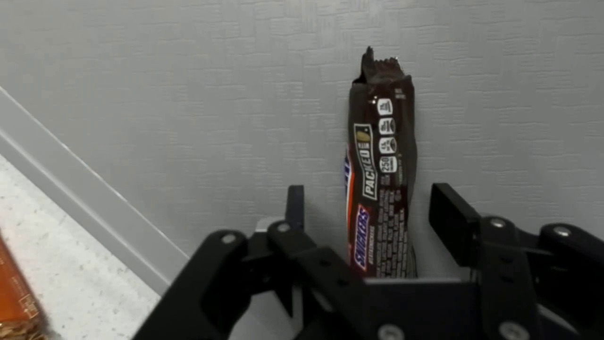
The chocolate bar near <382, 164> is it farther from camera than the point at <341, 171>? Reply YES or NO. NO.
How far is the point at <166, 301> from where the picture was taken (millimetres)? Roughly 85 millimetres.
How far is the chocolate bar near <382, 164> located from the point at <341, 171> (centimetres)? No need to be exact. Roughly 4 centimetres.
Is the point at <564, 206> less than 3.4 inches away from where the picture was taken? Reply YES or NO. NO.
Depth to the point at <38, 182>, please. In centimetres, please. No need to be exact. Roughly 19 centimetres.
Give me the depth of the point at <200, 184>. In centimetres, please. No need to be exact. Roughly 20 centimetres.
